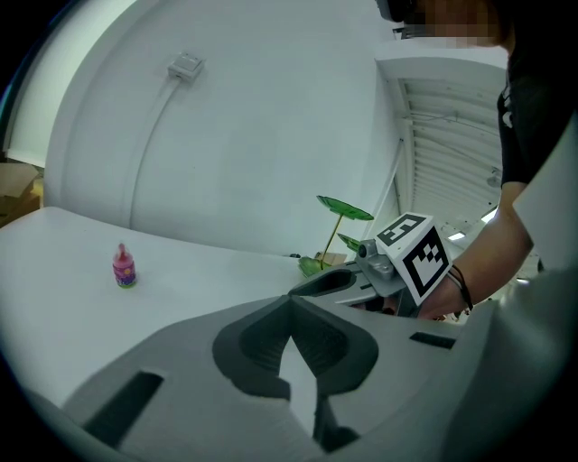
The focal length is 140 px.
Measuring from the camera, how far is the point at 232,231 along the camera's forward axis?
558 mm

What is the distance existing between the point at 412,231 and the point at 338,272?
4.29 inches

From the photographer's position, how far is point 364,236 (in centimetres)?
159.3

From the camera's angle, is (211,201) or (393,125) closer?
(211,201)

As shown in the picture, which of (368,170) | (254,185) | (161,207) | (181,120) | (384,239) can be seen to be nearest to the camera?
(384,239)

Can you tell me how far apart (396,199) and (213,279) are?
12.746ft

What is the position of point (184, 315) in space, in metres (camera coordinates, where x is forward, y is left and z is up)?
(0.166, 0.165, -0.140)

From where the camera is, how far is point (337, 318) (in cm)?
6.3

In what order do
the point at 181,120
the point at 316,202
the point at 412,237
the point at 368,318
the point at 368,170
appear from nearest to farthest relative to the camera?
the point at 368,318, the point at 412,237, the point at 181,120, the point at 316,202, the point at 368,170

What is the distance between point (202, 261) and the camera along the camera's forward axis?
31.3cm

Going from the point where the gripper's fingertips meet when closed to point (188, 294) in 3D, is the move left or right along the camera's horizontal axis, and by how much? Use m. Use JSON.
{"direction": "left", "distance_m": 0.191}

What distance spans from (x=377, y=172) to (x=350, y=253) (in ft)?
3.132

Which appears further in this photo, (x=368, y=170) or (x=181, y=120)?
(x=368, y=170)

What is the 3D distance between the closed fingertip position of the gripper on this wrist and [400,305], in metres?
0.103

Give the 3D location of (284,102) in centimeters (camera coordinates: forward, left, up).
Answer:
(43.9, 1.4, 51.5)

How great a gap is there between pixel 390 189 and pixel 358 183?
6.316ft

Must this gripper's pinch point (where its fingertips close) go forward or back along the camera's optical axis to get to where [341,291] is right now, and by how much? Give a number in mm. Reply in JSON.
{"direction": "forward", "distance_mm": 25}

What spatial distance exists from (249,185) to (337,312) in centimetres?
53.4

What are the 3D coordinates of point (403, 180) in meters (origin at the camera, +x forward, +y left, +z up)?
(2.176, -2.319, 0.957)

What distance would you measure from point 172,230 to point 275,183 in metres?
0.453

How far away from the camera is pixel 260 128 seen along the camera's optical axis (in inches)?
17.49

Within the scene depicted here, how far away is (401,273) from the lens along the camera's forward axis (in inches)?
3.87

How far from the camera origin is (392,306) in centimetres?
10.9

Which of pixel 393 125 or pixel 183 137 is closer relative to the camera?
pixel 183 137

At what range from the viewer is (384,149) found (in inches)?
44.57

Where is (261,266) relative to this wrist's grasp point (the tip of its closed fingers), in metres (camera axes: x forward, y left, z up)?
(0.315, 0.092, -0.069)

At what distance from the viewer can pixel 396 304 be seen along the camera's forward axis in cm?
10.3
